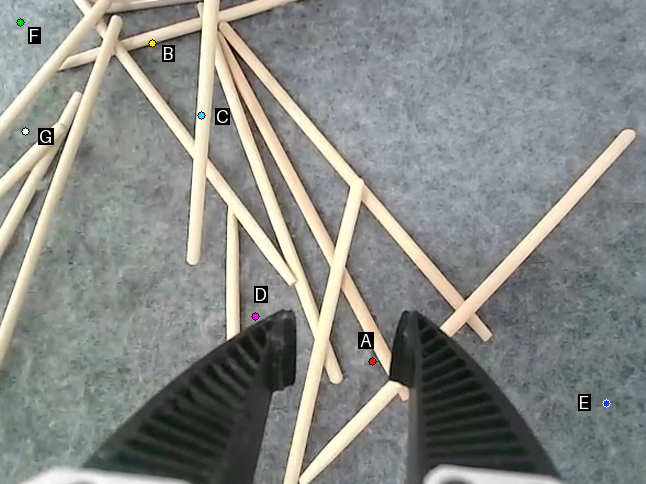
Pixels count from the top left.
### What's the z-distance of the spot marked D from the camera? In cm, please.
21.3

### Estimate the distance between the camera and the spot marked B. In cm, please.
25.3

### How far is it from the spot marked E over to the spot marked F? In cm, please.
33.8

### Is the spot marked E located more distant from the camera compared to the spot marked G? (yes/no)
No.

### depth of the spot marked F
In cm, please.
27.3

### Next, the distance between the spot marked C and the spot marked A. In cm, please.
11.9

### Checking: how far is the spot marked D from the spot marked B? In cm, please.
14.9

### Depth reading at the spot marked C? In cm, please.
19.7

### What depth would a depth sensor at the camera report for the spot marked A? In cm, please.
20.0

